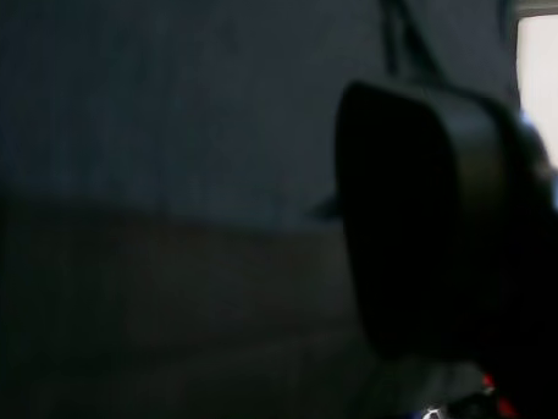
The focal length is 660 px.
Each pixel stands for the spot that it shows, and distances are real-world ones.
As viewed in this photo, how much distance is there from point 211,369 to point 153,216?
0.066 m

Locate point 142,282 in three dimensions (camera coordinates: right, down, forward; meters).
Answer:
(-0.040, 0.022, 0.195)

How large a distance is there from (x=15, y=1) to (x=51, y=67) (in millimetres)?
19

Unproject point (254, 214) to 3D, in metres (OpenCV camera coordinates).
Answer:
(-0.010, 0.002, 0.249)

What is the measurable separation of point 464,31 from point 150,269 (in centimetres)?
34.7

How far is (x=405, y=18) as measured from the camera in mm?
369

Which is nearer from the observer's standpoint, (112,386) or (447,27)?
(112,386)

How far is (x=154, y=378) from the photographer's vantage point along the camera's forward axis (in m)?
0.206

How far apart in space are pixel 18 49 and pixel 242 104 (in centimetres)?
10.2

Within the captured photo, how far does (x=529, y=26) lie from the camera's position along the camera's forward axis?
0.803 meters

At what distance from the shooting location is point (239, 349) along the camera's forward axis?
25.0cm

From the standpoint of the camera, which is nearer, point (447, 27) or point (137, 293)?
point (137, 293)

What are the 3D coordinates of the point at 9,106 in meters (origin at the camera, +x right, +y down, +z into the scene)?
(-0.061, -0.023, 0.142)

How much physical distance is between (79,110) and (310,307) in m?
0.162

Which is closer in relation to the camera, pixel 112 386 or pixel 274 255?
pixel 112 386

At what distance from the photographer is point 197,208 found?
215 mm

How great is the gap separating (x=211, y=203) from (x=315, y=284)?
0.092m

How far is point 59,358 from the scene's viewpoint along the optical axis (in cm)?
16.8

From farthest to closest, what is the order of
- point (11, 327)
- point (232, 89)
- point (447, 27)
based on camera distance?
point (447, 27) > point (232, 89) > point (11, 327)

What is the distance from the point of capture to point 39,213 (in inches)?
6.10

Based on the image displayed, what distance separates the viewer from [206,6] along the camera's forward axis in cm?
20.9

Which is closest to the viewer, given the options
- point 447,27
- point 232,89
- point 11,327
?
point 11,327

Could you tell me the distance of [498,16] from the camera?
1.849ft
